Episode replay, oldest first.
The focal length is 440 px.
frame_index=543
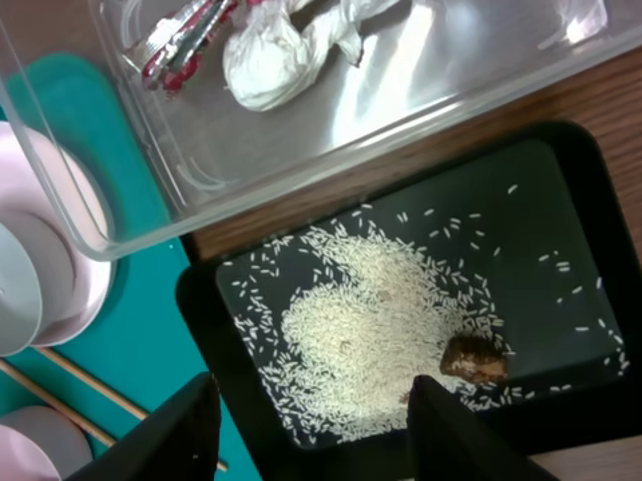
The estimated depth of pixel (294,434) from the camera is 34.6cm.
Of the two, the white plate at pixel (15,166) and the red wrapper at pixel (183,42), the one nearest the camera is the red wrapper.
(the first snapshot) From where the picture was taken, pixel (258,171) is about 30.5cm away.
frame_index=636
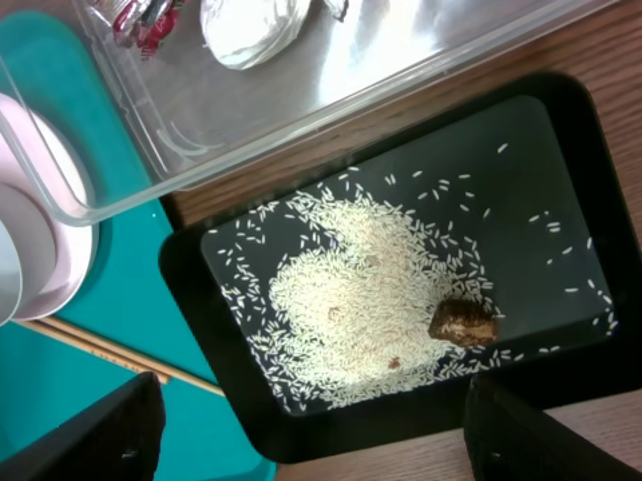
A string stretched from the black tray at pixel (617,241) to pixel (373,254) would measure 14.0cm.
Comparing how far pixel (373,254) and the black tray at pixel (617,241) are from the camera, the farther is pixel (373,254).
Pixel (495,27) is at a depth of 24.6cm.
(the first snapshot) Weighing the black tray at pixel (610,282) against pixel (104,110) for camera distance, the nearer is the black tray at pixel (610,282).
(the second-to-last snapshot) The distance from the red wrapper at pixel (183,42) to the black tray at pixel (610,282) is 28.7cm.
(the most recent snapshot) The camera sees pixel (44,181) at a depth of 22.1cm.
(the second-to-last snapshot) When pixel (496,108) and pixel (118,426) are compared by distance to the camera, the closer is pixel (496,108).
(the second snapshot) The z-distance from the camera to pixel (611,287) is 26.9cm.
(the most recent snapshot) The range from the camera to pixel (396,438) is 30.5cm.
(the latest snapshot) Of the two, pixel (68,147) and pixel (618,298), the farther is pixel (68,147).
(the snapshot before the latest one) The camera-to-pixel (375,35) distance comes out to 27.0cm.
